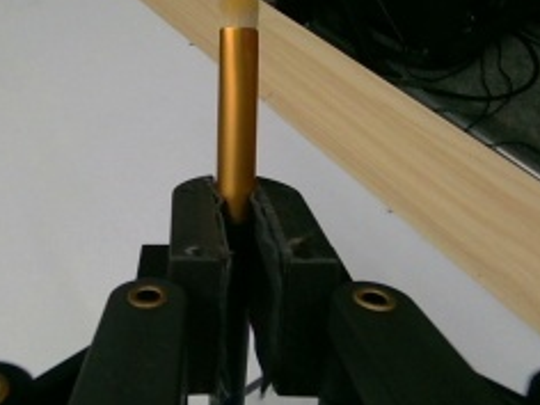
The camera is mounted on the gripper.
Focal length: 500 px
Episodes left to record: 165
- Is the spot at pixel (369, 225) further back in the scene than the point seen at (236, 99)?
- yes
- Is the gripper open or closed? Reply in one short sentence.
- The gripper is closed on a thin object.
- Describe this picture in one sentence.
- A black two-fingered gripper holds a thin stick-like object with a shiny gold section above a white surface with a wooden edge, and dark cables are visible in the top right corner.
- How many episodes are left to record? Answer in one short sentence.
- There are 165 episodes left to record.
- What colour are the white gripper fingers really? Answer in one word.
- Black
